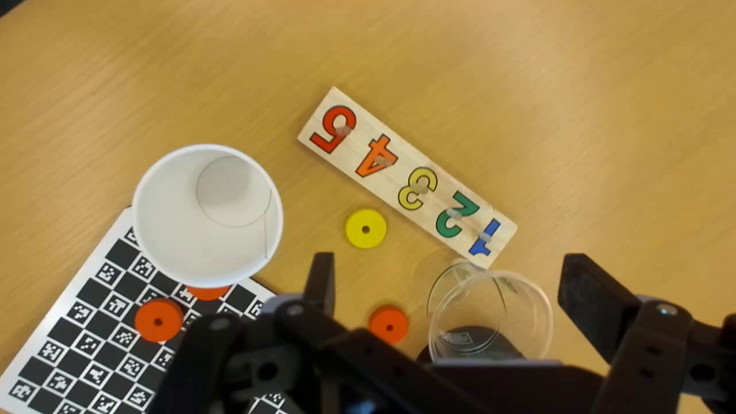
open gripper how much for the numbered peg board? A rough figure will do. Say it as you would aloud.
Fifty-four millimetres.
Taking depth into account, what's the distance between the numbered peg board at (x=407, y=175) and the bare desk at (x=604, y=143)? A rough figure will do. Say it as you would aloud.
One hundred ninety-nine millimetres.
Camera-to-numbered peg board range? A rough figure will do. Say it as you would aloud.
Three hundred seventy-one millimetres.
